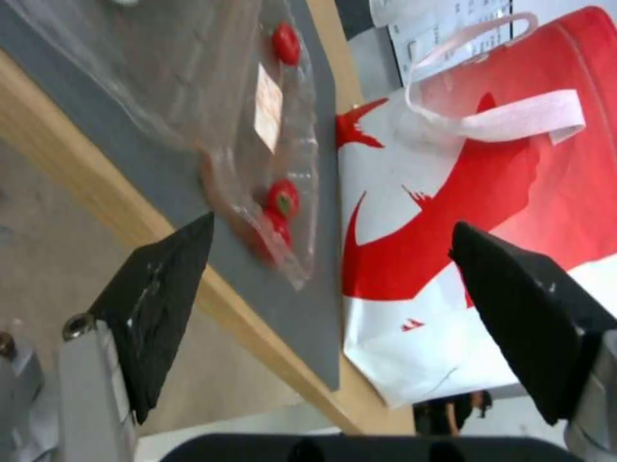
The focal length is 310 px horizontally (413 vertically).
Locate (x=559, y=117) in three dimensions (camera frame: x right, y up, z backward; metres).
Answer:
(0.195, 0.067, -0.239)

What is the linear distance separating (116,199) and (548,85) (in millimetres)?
322

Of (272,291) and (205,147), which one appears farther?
(272,291)

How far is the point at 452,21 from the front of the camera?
2772 mm

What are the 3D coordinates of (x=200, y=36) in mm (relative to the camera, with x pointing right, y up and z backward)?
(-66, 91, -191)

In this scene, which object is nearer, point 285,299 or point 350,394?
point 285,299

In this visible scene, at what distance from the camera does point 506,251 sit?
0.309 ft

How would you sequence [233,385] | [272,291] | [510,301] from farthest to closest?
[233,385]
[272,291]
[510,301]

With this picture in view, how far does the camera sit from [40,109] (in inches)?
4.07

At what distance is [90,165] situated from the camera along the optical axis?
0.381ft

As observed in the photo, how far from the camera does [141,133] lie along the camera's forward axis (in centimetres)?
13.7

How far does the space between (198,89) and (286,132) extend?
10.6 centimetres

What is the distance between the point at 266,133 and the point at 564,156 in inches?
9.40

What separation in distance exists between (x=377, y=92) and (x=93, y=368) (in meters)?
3.55

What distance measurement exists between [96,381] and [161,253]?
0.04 metres

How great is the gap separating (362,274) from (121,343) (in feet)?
0.86

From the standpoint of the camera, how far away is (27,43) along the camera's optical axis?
0.336 ft

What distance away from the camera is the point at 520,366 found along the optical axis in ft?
0.29

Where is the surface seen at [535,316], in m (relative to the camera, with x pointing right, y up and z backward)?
(0.061, -0.017, -0.083)

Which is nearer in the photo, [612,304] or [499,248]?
[499,248]

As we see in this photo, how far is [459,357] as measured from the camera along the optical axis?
31.1cm

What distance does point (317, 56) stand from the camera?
44.8cm

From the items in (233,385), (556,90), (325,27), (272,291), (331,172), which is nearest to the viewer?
(272,291)
